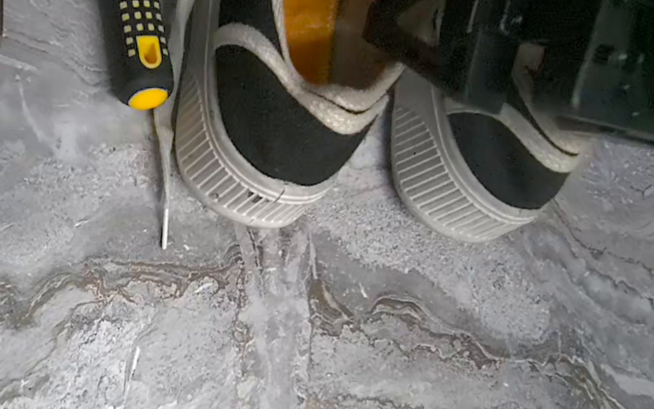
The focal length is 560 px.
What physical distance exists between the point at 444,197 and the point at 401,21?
3.61 inches

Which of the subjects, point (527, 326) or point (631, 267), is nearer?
point (527, 326)

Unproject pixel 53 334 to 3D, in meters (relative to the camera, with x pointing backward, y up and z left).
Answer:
(-0.217, -0.051, 0.115)

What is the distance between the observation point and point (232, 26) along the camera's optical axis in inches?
9.38

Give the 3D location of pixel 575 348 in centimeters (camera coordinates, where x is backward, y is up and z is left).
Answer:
(-39.2, -8.2, -13.6)

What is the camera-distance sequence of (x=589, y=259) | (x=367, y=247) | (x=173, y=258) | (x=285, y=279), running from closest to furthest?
(x=173, y=258) → (x=285, y=279) → (x=367, y=247) → (x=589, y=259)

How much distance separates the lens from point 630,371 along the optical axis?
41.2 centimetres

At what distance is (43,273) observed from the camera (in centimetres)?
22.0

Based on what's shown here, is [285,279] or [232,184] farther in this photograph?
[285,279]

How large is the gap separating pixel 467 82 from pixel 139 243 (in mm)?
142

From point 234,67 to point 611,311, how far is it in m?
0.29

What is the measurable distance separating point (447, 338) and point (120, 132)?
20.6 cm

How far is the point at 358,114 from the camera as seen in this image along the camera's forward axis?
239 mm

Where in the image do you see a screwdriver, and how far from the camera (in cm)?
[133,13], 24.9 cm

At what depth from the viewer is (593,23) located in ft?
0.71

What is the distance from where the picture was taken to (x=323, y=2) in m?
0.30

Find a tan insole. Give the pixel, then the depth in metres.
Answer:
(354,28), 0.301 metres

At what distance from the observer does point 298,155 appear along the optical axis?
237 millimetres

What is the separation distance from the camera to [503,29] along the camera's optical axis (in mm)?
234
